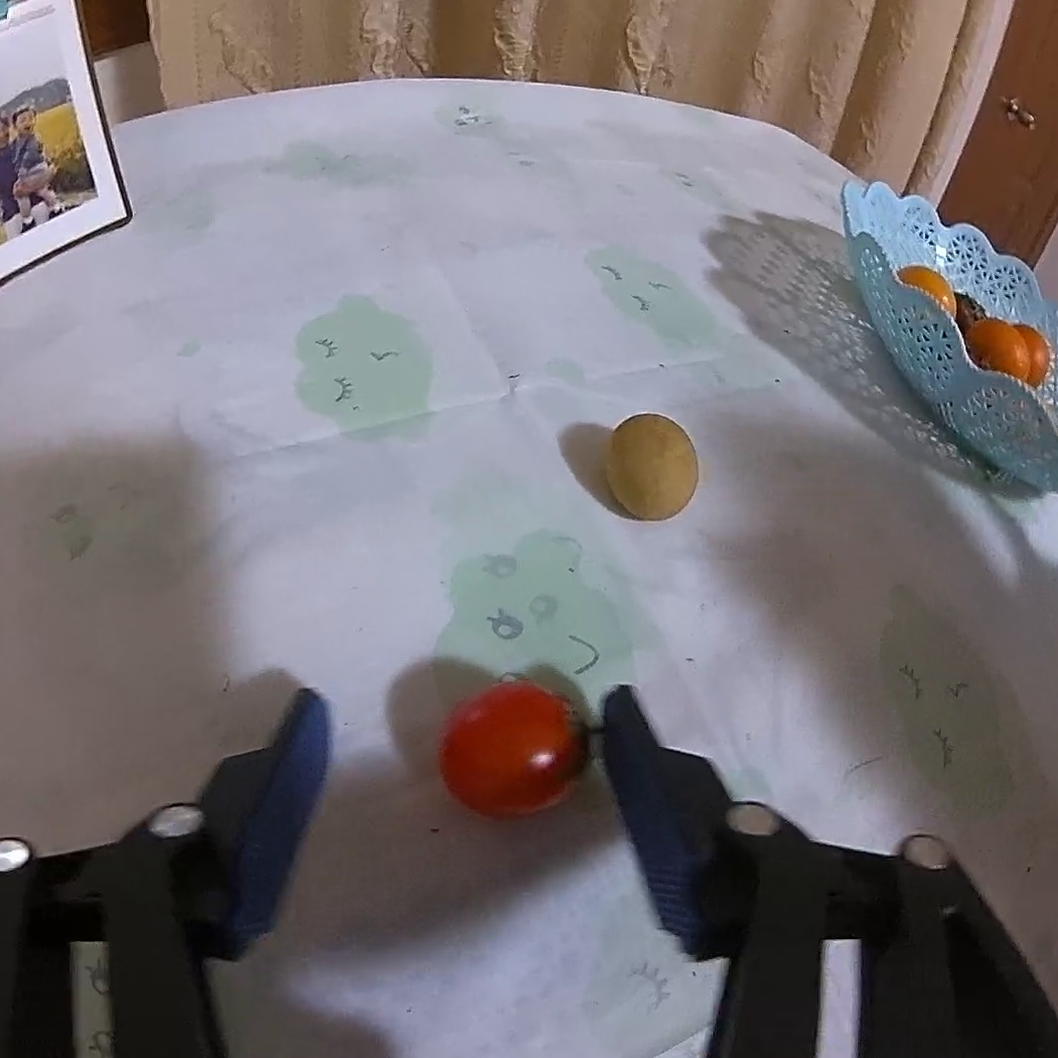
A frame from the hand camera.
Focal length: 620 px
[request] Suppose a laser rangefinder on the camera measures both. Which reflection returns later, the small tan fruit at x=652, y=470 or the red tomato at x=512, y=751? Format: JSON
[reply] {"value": "the small tan fruit"}
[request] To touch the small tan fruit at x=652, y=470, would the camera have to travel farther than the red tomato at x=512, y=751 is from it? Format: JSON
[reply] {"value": "yes"}
